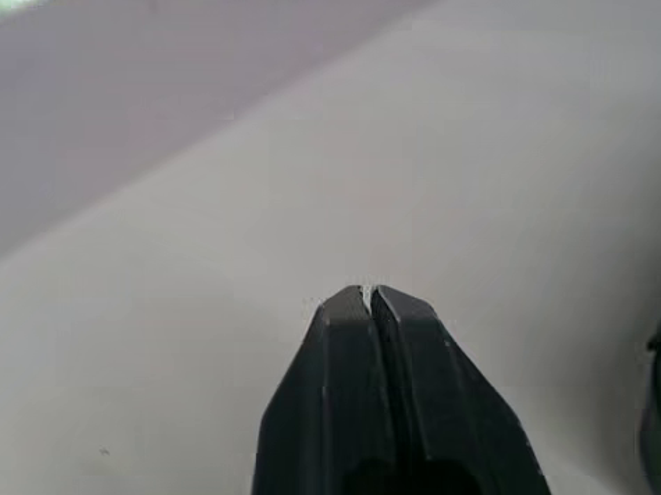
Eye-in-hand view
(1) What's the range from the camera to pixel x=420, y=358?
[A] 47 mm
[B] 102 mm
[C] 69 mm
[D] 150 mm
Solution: C
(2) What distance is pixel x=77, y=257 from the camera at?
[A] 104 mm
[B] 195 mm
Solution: B
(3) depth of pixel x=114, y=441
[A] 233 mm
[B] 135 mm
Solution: B
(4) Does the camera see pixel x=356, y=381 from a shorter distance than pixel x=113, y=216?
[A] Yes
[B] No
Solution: A
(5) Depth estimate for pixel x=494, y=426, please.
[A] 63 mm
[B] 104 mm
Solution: A
